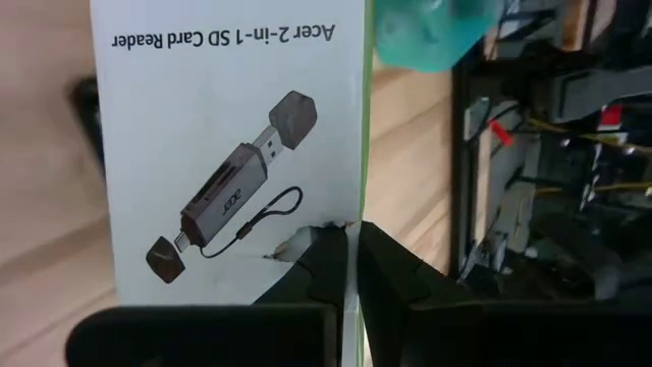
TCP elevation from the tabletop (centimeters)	14.9
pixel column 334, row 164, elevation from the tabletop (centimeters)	14.6
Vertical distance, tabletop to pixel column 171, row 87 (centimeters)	10.3
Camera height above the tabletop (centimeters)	20.9
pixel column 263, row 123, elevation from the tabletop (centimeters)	12.7
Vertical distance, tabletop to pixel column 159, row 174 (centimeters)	10.0
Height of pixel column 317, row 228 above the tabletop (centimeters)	14.4
